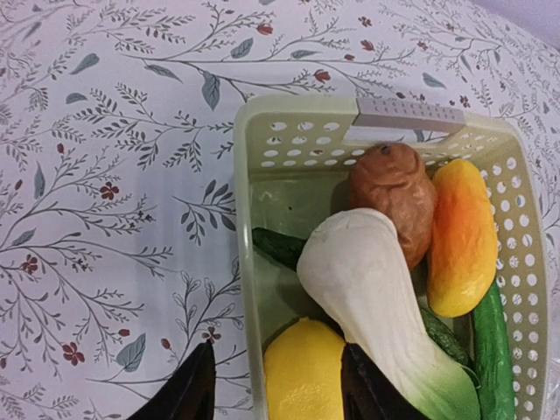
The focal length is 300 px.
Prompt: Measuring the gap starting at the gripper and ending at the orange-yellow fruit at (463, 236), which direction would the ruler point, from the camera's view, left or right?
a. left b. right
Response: b.

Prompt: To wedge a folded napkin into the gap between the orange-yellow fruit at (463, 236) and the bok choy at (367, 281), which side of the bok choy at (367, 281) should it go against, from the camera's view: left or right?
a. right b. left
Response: a.

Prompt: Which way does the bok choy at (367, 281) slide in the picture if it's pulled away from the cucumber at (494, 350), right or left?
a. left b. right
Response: a.

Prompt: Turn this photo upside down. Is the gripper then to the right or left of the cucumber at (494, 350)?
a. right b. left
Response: a.

